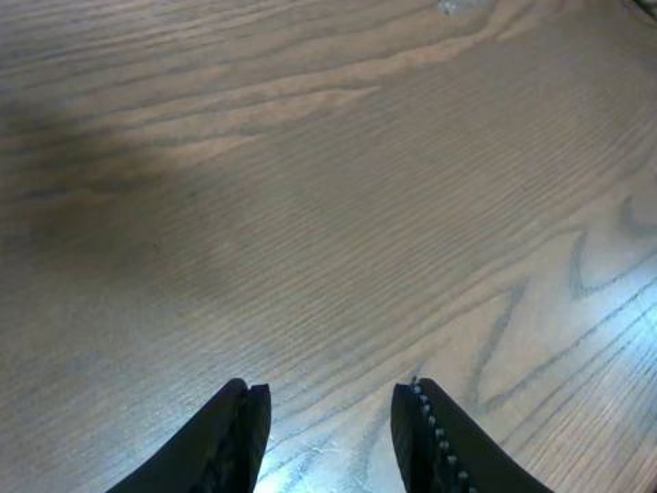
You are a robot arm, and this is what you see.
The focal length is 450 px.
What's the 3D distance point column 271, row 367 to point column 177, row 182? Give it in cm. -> roughly 12.2 centimeters
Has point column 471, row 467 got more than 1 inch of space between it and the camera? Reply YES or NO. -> YES.
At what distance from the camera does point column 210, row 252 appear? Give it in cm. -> Its depth is about 26.0 centimeters.
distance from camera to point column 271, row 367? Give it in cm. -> The camera is 25.8 centimeters from point column 271, row 367.
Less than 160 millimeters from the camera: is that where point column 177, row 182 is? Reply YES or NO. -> NO.
